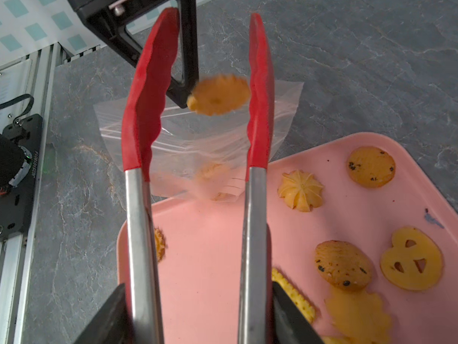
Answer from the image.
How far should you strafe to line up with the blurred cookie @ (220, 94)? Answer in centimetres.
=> Right 1.2 cm
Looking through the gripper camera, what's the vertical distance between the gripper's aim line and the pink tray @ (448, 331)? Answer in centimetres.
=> Down 10.0 cm
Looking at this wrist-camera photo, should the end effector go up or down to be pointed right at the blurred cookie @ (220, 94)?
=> Up
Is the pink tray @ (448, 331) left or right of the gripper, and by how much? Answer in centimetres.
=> Right 18.2 cm
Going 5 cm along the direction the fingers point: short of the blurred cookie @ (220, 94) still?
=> Yes
